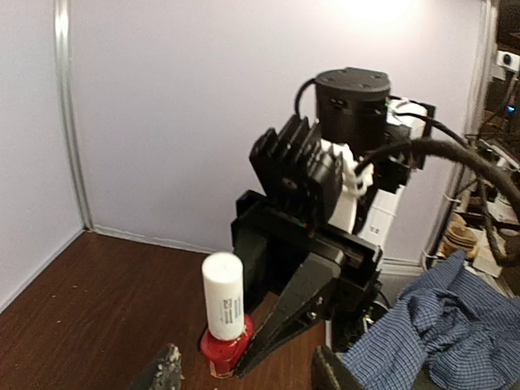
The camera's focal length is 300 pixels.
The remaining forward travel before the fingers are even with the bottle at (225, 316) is 0.027 m.
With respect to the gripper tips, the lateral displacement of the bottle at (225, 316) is 0.009 m left.
